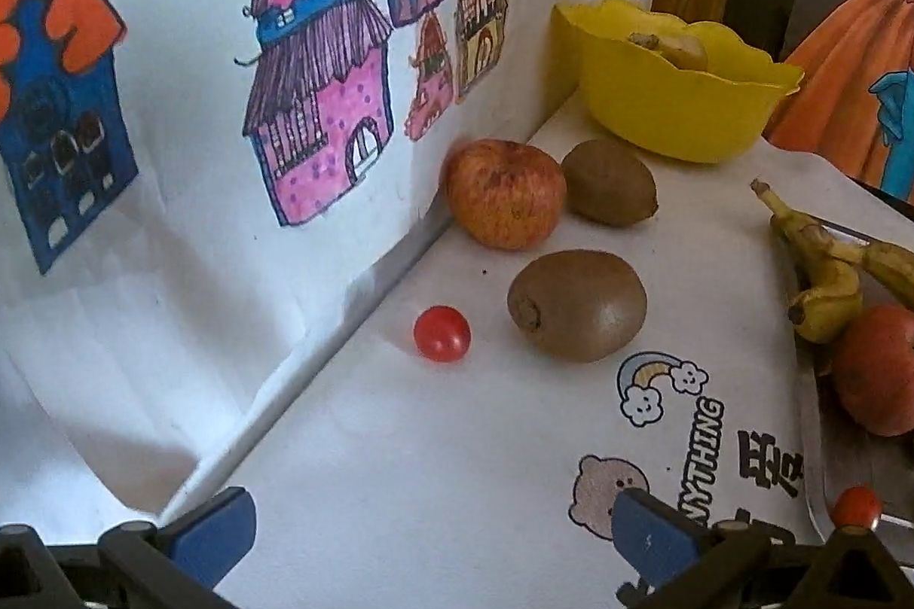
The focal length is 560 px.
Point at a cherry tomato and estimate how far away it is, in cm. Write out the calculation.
Location: (440, 329)
Edges: (414, 334), (470, 334)
Size in pixels = 470 - 414 = 56 px
True size ~ 2.5 cm
Distance = focal length * true size / size in pixels = 560 * 2.5 / 56 = 25.0 cm
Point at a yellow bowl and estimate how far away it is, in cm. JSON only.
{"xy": [687, 115], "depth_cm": 36.3}
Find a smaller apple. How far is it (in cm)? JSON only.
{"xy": [888, 360], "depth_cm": 20.9}
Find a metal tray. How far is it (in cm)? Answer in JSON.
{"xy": [826, 448], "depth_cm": 22.9}
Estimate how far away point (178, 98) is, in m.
0.126
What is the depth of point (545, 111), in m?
0.459
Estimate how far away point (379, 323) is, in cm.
26.9
